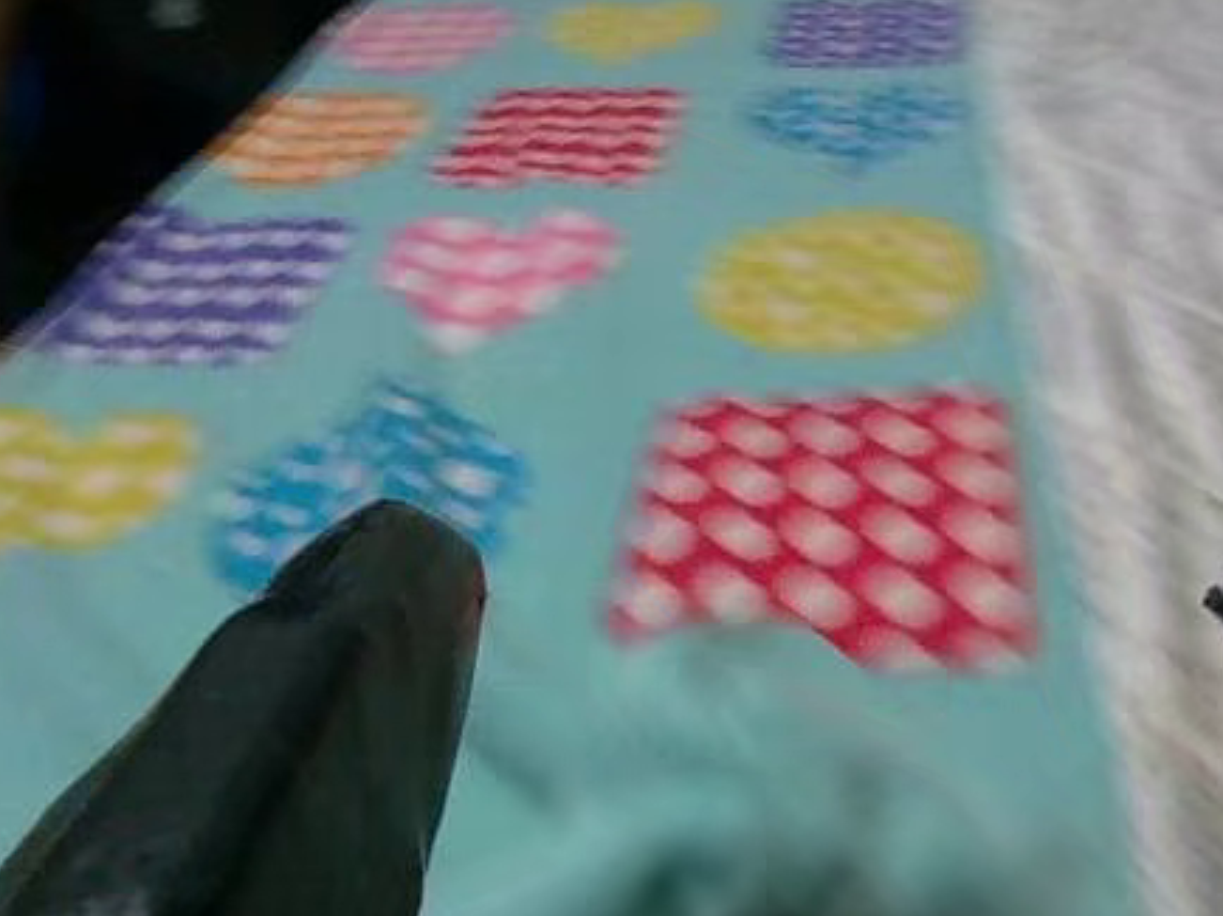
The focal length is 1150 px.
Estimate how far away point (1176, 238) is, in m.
0.560
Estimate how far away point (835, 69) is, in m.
0.761
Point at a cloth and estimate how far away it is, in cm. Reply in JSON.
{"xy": [474, 280], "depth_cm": 57.1}
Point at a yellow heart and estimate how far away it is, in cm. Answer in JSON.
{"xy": [612, 32], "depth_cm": 83.3}
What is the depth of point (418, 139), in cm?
71.1
